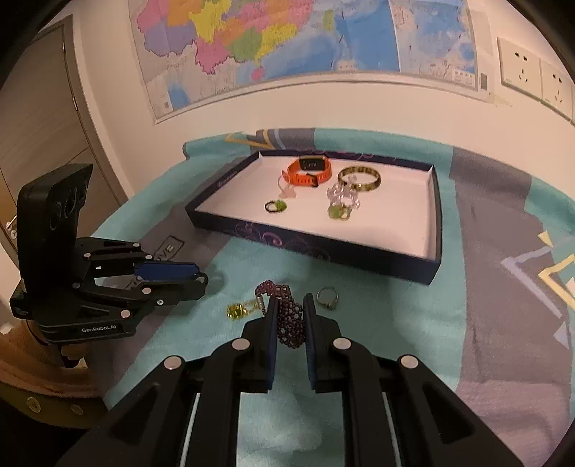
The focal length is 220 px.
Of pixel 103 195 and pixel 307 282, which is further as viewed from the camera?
pixel 103 195

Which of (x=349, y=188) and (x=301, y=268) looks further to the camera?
(x=349, y=188)

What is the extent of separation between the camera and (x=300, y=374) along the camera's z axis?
13.5 cm

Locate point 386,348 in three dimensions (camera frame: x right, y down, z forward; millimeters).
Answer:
(70, 72, 134)

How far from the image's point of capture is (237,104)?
42.4 cm

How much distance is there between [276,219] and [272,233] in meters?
0.051

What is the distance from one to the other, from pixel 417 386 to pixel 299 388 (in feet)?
0.320

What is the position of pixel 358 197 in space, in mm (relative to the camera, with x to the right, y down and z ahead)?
(88, -64, 262)

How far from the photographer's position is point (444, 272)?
0.541 ft

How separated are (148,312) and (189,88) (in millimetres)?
601

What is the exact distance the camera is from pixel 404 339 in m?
0.135

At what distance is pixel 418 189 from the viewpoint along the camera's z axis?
0.255 meters

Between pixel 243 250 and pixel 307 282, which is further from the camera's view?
pixel 243 250

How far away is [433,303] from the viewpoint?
0.148m

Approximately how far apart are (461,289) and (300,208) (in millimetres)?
201

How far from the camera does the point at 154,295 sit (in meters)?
0.136

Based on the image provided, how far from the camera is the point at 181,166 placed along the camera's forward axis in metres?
0.518
